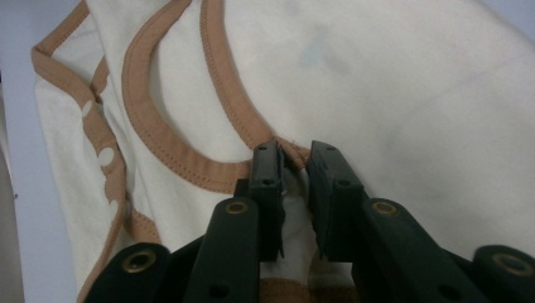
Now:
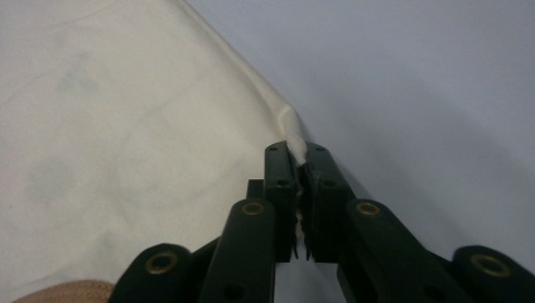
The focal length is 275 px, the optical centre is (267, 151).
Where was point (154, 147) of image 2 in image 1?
[434, 146]
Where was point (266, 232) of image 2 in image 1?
on the gripper
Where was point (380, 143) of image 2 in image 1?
out of view
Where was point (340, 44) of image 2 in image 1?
out of view
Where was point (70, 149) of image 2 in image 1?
[327, 134]
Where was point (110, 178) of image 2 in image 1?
[384, 175]
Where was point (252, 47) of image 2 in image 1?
out of view
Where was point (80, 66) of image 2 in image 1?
[321, 40]
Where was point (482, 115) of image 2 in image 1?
out of view
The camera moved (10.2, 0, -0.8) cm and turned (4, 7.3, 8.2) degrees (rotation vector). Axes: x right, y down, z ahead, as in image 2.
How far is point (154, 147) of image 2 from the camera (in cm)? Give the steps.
Match in image 1: (434, 146)
Lens distortion: small
Corrected for the turn = (434, 146) rotated by (-4, -7.3, -8.2) degrees = (388, 145)
Disparity in x = 388 − 154 = 234 px
Pixels from centre = 388 − 267 = 121 px
Depth = (focal length × move right − pixels from centre × move ahead) / disparity = (275 × 10.2 − 121 × (-0.8)) / 234 = (2805 − (-96.8)) / 234 = 2901.8 / 234 = 12.4 cm
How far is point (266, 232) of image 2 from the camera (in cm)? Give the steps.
Match in image 1: it moves with the camera, so can't triangulate
Depth by eye ≈ 6.2 cm
